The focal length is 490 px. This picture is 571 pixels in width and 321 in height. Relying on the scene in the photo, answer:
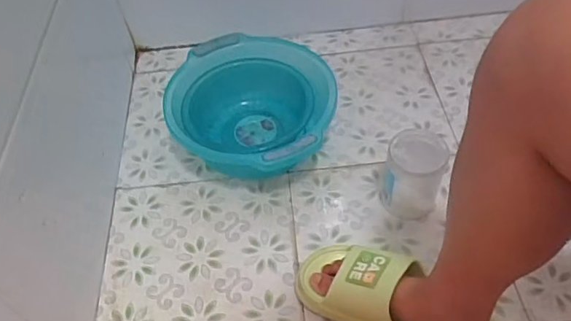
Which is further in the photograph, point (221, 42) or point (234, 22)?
point (234, 22)

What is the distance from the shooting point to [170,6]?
1.31 metres

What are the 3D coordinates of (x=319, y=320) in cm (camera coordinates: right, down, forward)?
(4.7, 22.4, 68.8)

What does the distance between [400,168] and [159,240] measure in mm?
402

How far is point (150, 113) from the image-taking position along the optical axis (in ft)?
3.35

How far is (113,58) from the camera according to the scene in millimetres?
1055

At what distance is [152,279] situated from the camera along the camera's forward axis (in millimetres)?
756

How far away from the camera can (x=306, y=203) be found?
2.719 feet

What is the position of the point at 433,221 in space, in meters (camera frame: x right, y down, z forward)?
(0.234, 0.096, 0.784)

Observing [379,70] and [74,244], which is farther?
[379,70]

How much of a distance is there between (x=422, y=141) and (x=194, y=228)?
0.39 metres

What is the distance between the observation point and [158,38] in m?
1.44

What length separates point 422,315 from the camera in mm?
585

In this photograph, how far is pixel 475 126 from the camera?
40.2 cm

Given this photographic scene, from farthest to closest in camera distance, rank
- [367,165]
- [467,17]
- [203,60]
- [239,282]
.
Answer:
1. [467,17]
2. [203,60]
3. [367,165]
4. [239,282]

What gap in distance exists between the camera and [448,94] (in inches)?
38.41

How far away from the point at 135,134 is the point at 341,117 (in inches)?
16.16

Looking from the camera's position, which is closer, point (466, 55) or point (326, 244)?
point (326, 244)

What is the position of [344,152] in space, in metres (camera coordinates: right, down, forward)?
(0.106, -0.015, 0.895)

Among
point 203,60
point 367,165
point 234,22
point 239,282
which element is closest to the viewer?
point 239,282

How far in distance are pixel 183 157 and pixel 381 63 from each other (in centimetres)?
46.7

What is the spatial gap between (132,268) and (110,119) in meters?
0.34

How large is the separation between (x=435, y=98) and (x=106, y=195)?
0.65m
